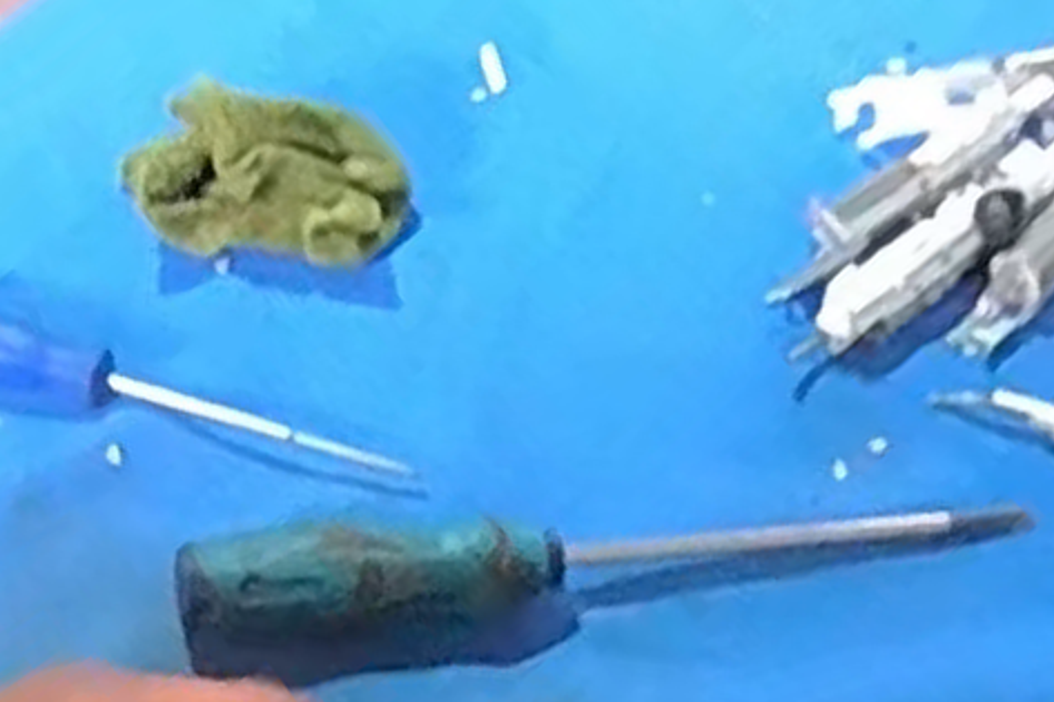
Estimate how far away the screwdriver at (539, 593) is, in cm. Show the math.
Edges: (179, 549), (995, 538)
Physical size parallel to the image plane ≈ 23.3 cm
Apparent size = √((995 - 179)² + (549 - 538)²) = 816 px
Focal length ≈ 1610 px
Depth = focal length × physical size / apparent size = 1610 × 23.3 / 816 = 46.0 cm
